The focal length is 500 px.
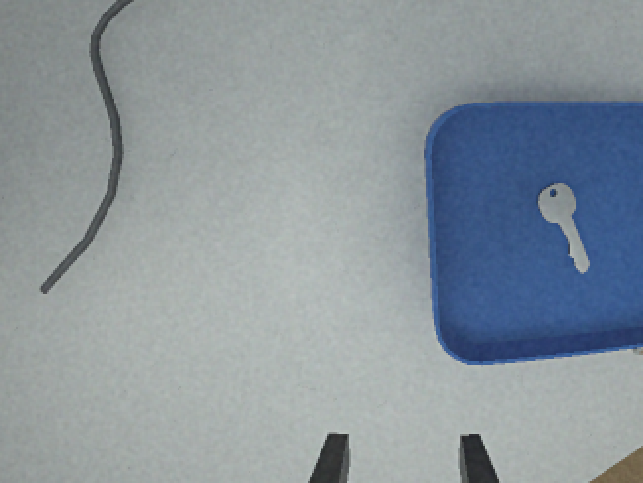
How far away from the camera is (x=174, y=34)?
0.244 metres

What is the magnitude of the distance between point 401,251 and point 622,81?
0.144 meters

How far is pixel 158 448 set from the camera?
30.9 centimetres

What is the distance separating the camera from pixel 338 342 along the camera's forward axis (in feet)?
0.882

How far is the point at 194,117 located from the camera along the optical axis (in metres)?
0.252

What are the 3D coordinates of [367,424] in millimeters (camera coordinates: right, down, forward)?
(24, 106, 279)

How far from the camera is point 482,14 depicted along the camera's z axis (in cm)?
21.7

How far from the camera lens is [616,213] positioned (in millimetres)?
226

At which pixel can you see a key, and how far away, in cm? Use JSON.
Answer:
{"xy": [563, 215], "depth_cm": 22.7}

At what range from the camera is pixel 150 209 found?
0.880ft

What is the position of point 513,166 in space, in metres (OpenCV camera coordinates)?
(0.092, -0.037, 0.229)

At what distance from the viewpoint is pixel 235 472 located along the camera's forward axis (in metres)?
0.303

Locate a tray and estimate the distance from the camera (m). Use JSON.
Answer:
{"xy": [525, 255], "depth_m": 0.239}
